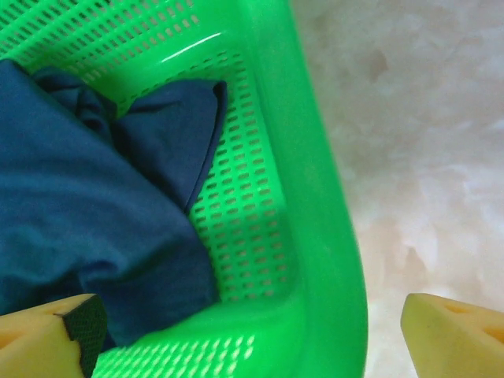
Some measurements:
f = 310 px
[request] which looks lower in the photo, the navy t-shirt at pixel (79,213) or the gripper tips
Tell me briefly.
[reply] In the photo, the gripper tips appear lower than the navy t-shirt at pixel (79,213).
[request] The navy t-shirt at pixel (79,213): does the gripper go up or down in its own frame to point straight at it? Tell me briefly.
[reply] It's down in the gripper's frame.
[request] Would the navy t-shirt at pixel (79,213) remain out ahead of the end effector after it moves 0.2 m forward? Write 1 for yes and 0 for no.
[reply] 0
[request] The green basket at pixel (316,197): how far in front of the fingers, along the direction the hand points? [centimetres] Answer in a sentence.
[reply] The along-axis distance from the fingertips to the green basket at pixel (316,197) works out to 0.5 cm.
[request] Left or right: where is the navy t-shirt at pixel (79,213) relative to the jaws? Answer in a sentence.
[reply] Horizontally, the navy t-shirt at pixel (79,213) is offset from the gripper to the left.
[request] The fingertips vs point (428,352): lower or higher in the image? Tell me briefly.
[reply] In the image, the fingertips appear higher than point (428,352).
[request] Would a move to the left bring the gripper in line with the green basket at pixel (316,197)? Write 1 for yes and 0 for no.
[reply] 0
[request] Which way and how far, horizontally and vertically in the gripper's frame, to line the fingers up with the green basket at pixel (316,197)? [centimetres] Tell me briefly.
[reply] It's 1.7 cm to the right and 3.5 cm up.
